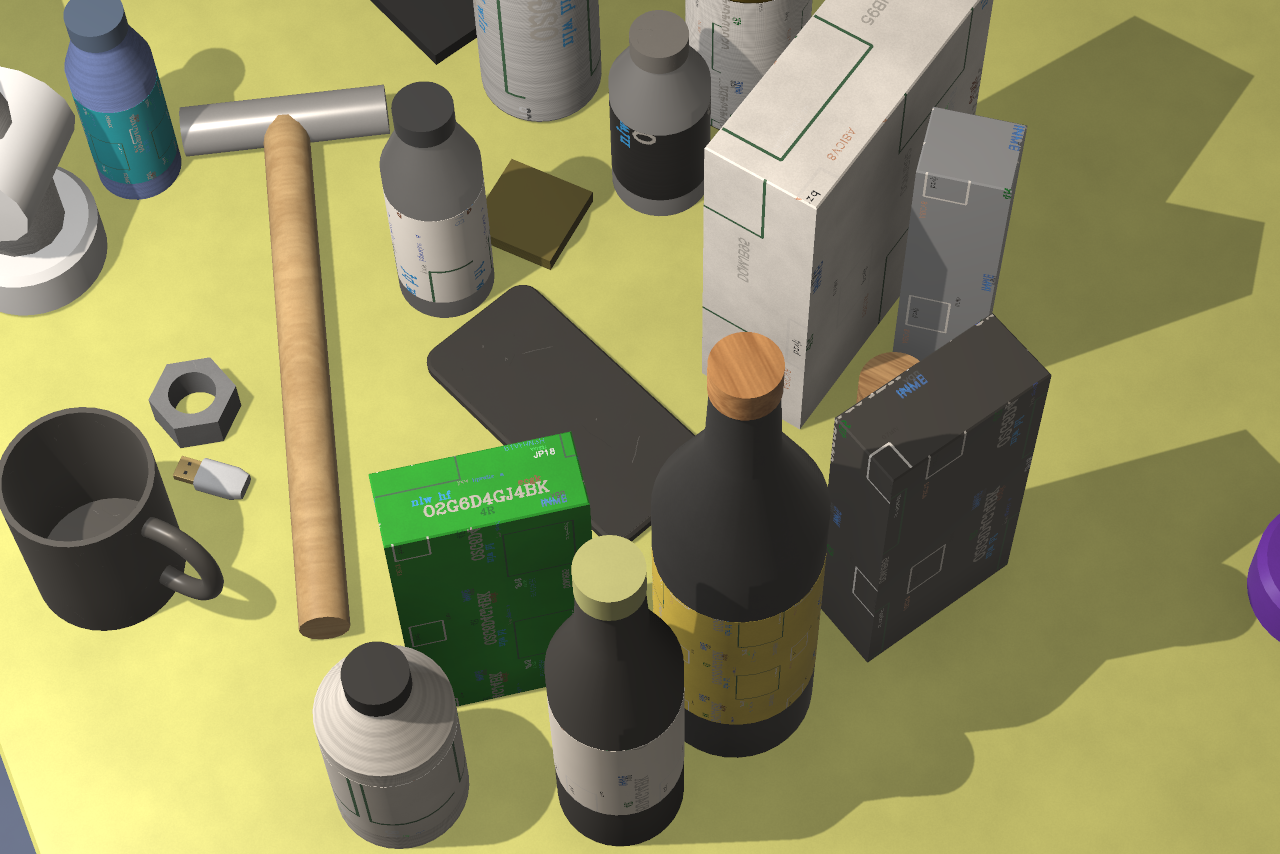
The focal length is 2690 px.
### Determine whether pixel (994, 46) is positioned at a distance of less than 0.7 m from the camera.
No.

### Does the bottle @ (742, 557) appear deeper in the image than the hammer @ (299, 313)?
No.

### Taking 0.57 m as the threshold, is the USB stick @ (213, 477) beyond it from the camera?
Yes.

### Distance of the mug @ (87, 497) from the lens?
The picture puts the mug @ (87, 497) at a depth of 1.34 m.

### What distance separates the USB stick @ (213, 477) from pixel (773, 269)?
The straight-line distance between the USB stick @ (213, 477) and pixel (773, 269) is 0.31 m.

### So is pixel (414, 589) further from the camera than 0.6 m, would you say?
Yes.

